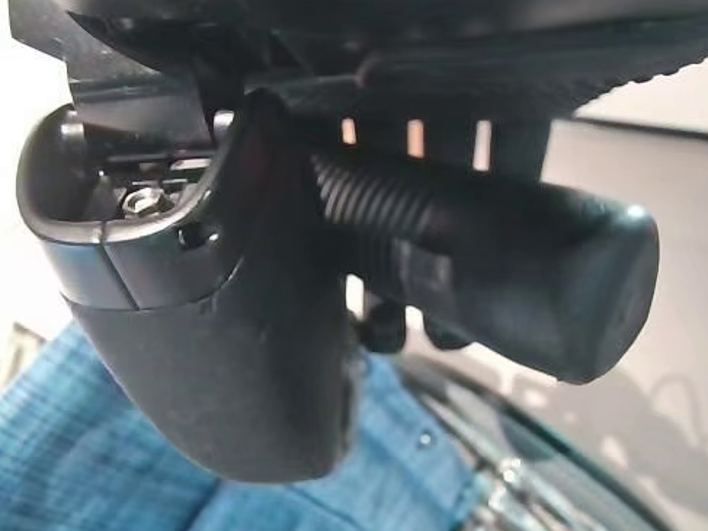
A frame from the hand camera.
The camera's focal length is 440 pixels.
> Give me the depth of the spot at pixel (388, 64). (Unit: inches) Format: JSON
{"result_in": 2.7}
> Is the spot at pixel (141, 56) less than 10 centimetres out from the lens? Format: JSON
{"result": true}
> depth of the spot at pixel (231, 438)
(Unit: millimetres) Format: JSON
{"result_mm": 92}
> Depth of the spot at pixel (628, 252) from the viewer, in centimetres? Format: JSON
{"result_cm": 7.6}
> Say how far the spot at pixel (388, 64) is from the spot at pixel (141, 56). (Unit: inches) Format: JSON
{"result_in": 1.4}
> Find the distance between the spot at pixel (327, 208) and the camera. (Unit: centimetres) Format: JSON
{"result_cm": 9.4}
